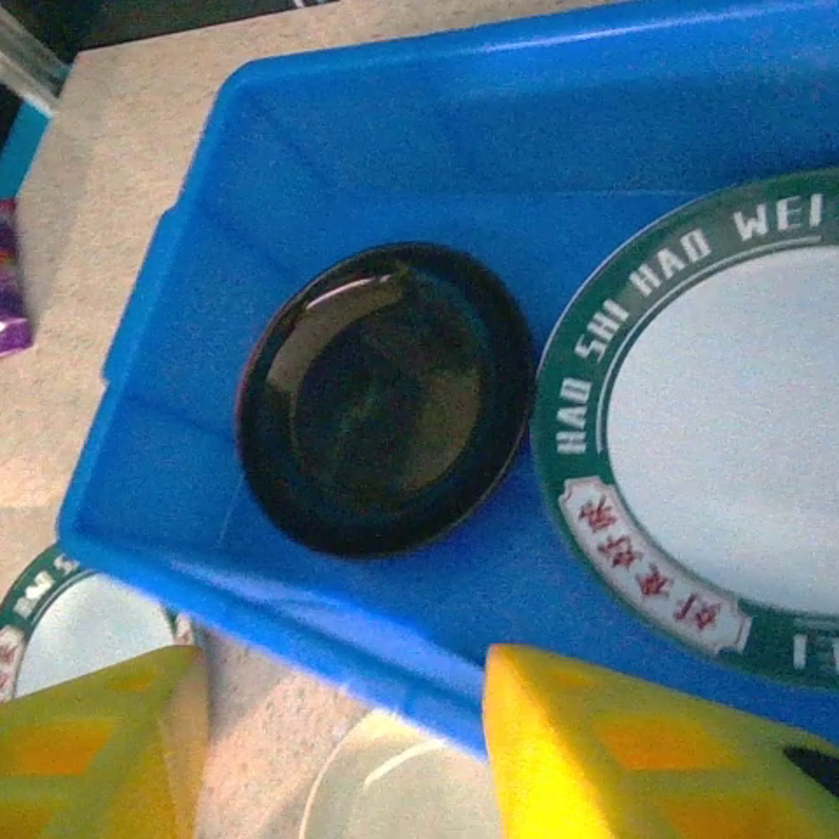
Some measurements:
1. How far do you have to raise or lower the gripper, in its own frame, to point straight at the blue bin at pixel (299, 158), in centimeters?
4.1 cm up
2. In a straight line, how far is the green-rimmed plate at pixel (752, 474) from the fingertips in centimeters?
20.7 cm
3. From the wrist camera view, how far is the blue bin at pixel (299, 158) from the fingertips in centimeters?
31.1 cm
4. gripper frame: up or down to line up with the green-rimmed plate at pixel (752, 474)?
down
